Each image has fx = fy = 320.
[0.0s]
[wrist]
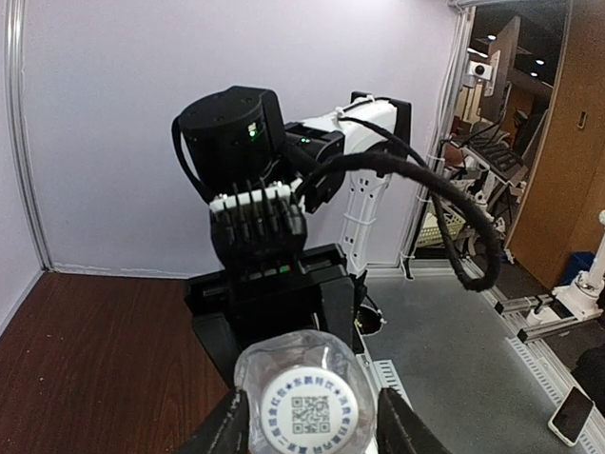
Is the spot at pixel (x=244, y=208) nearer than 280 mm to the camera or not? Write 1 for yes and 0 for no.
1
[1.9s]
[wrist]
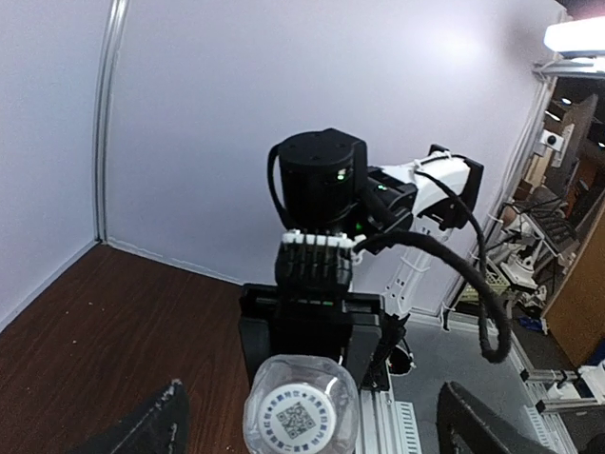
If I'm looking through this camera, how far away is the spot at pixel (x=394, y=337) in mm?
about 567 mm
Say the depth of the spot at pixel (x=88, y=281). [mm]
about 628 mm
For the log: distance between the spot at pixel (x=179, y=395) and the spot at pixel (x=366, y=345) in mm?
about 130 mm
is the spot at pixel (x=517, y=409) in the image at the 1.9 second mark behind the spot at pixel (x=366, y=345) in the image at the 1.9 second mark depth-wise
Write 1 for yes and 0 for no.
1
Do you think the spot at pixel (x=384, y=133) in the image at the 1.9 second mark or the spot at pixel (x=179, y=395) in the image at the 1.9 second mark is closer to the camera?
the spot at pixel (x=179, y=395) in the image at the 1.9 second mark
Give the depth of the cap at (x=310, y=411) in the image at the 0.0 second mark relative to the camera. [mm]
about 83 mm
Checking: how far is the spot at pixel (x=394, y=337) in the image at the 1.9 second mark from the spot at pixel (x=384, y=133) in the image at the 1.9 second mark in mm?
about 423 mm
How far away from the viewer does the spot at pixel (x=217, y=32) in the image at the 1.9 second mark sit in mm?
about 598 mm
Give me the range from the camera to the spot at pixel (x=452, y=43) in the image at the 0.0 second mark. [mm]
about 608 mm
